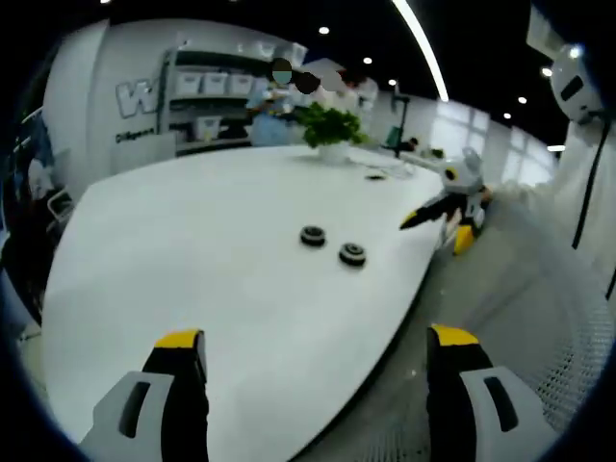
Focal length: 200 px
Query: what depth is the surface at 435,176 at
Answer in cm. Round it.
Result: 138 centimetres
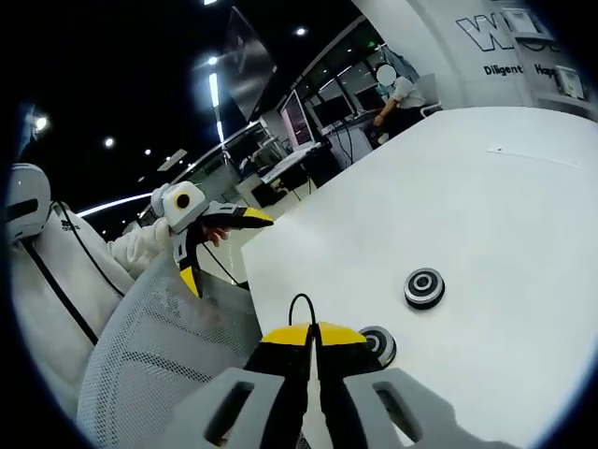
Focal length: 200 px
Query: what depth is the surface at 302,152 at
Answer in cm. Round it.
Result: 78 centimetres
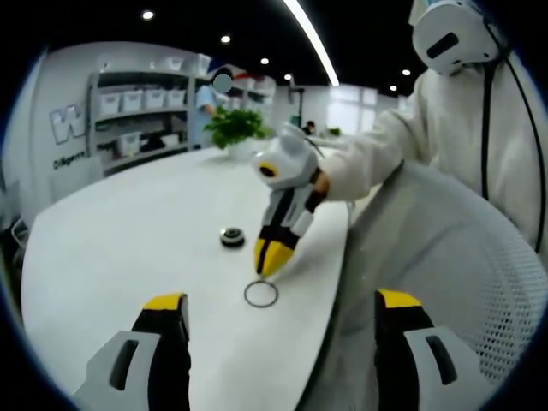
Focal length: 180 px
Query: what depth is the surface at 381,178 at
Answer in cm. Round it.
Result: 30 centimetres
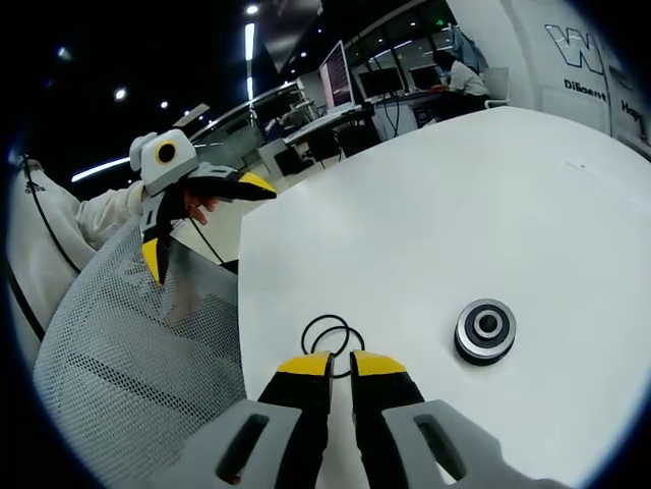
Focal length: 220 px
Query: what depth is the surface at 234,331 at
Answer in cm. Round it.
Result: 24 centimetres
